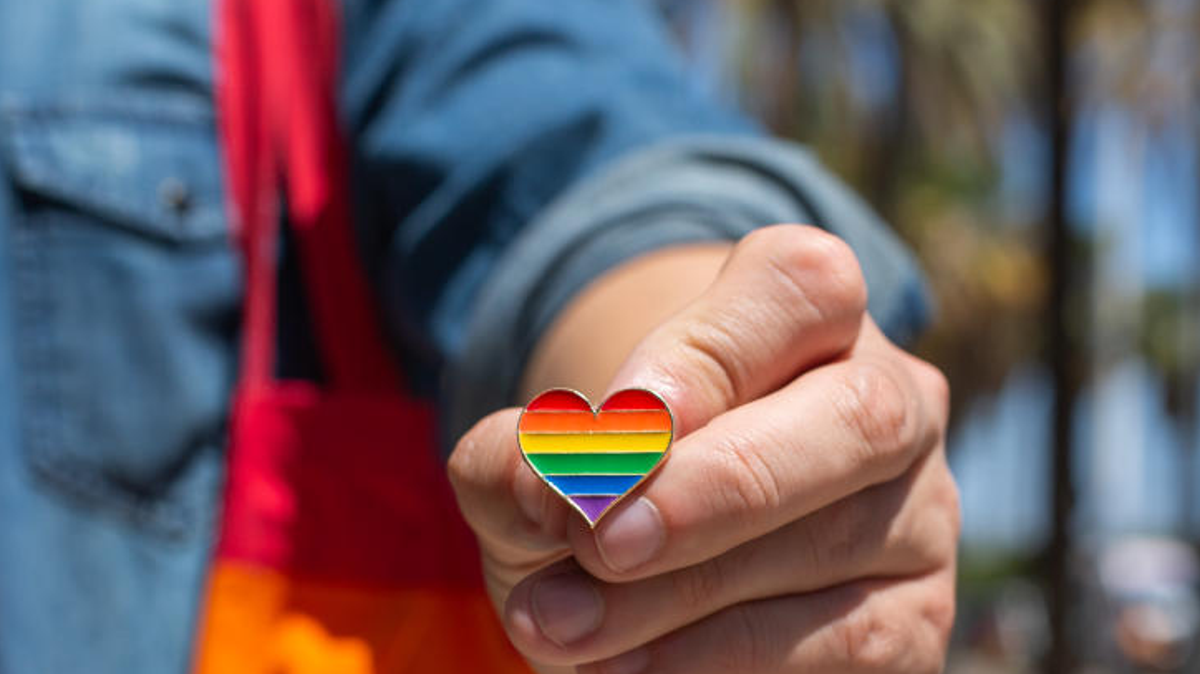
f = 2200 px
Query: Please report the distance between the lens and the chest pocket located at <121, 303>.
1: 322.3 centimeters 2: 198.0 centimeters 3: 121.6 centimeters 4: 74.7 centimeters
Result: 4
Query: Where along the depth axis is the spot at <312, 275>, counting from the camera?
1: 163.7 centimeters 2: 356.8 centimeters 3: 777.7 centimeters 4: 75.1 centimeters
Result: 4
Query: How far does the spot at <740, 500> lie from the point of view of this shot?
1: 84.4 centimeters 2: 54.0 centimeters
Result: 2
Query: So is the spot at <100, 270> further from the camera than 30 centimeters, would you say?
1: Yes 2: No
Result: 1
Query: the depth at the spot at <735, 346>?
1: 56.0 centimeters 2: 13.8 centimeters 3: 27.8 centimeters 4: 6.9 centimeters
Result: 1
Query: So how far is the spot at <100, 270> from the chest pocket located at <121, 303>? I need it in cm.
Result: 1.4 centimeters
